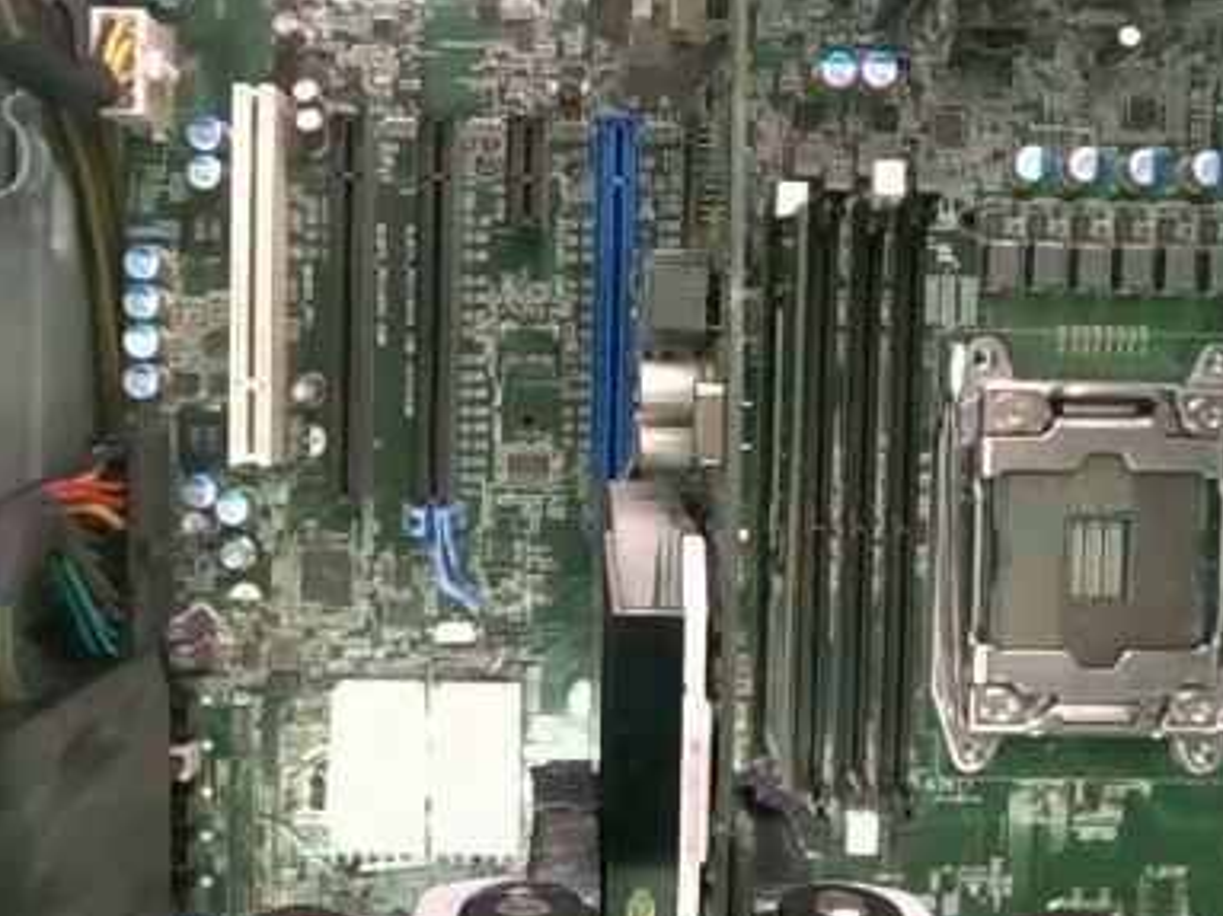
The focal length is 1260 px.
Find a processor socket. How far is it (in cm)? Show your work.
Position in the image: (1090, 505)
Endpoints: (1095, 381), (1095, 735)
Span in the image = 735 - 381 = 354 px
True span: about 8.4 cm
Distance = focal length * true span / span in the image = 1260 * 8.4 / 354 = 29.9 cm
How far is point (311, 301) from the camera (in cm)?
29.6
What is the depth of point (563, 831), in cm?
13.5
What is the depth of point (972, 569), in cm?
29.7
